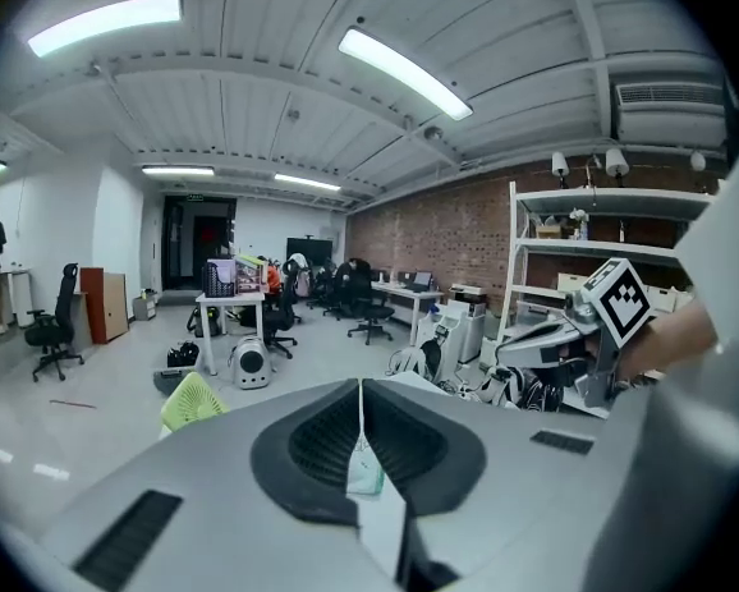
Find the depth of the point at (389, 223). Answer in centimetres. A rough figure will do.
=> Maybe 386 cm.
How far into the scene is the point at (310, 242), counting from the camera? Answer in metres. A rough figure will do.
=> 4.56 m, roughly.
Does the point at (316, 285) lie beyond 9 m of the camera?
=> No
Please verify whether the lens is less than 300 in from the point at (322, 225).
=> Yes
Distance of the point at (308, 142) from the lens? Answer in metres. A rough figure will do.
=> The camera is 2.27 m from the point at (308, 142).
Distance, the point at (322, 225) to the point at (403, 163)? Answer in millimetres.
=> 2665 mm or so.
